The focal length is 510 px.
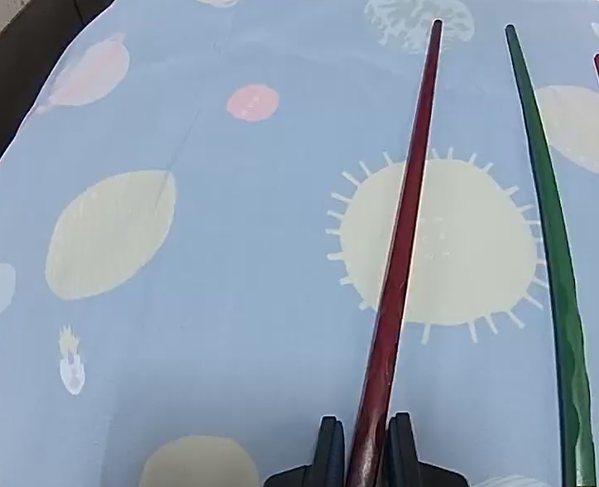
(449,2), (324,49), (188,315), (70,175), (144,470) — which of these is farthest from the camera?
(449,2)

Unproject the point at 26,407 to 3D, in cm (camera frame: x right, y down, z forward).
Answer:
(-8.4, 4.6, 13.1)

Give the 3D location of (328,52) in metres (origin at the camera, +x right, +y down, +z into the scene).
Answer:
(0.010, -0.080, 0.202)

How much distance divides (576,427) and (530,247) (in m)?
0.06

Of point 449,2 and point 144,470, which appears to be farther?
point 449,2

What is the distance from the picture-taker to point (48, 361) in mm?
139

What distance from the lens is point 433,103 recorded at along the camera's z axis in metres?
0.18

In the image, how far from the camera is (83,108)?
0.650 ft

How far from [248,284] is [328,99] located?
0.08 m

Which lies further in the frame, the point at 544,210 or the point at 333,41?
the point at 333,41

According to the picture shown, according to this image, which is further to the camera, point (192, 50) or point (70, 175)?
point (192, 50)

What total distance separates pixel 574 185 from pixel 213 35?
0.534ft

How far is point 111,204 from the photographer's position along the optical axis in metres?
0.17

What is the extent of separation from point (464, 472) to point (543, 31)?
0.20 meters

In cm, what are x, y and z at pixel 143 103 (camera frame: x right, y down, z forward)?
(-6.4, -5.7, 19.4)

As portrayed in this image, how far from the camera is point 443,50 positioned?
200 millimetres

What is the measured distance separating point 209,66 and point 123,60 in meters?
0.04

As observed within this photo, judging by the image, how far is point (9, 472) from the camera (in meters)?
0.12

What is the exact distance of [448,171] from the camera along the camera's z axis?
0.534 ft

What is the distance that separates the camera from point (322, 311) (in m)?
0.14

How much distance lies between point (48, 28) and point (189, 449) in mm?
285

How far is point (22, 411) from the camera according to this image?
131 mm

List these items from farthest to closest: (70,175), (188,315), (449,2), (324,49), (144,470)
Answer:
(449,2)
(324,49)
(70,175)
(188,315)
(144,470)
